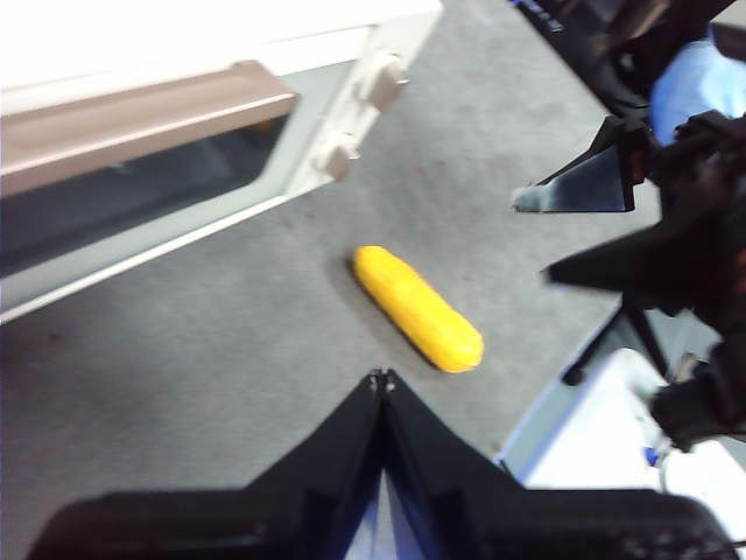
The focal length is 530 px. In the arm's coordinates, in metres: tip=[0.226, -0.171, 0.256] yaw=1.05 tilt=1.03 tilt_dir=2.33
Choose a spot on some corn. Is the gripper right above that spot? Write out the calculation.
Corn: at (419, 306)
Going straight down, the gripper lands at: (203, 555)
Gap right in the picture ≈ 0.131 m
Gap up in the picture ≈ 0.181 m
Picture right, in the arm's axes = (cos(yaw), sin(yaw)) = (cos(1.05), sin(1.05)) = (0.498, 0.867)
Picture up, in the arm's axes = (-sin(yaw), cos(yaw)) = (-0.867, 0.498)
Move = gap right × picture right + gap up × picture up = 0.131 × (0.498, 0.867) + 0.181 × (-0.867, 0.498) = (-0.092, 0.204) m
New position = tip + move = (0.226, -0.171) + (-0.092, 0.204) = (0.134, 0.033) m
Distance to move = √((-0.092)² + 0.204²) = 0.224 m
Lined up (within 0.02 m)? 0.224 ≥ 0.02, so no
